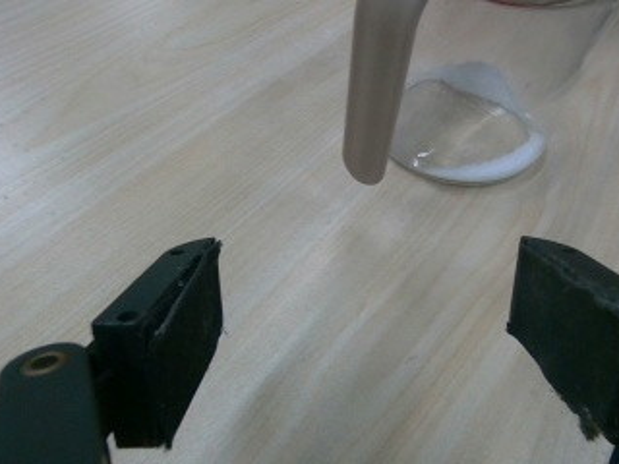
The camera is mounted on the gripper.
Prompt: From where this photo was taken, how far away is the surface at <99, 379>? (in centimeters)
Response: 6.4 centimeters

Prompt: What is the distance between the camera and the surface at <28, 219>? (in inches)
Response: 6.6 inches

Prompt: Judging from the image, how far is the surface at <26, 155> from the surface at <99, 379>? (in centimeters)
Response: 16.4 centimeters

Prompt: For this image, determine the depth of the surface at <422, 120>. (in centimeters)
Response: 19.5 centimeters

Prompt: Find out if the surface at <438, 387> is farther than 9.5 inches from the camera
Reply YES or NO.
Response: NO

